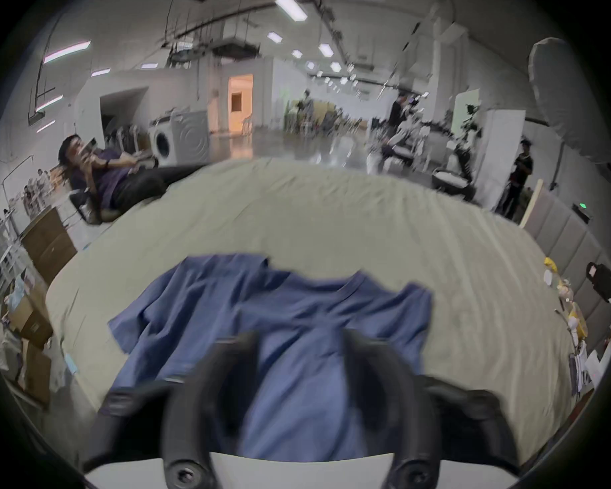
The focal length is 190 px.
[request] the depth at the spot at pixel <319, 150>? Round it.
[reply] Looks like 3.81 meters.
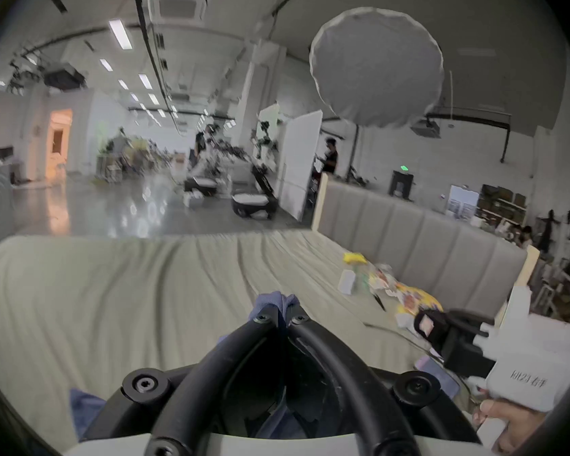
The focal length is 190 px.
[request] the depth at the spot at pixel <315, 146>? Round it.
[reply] Looks like 2.60 meters.
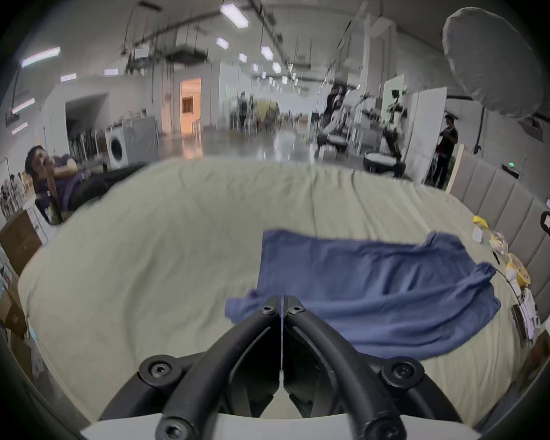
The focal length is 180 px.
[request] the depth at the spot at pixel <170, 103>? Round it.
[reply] Looks like 5.22 meters.
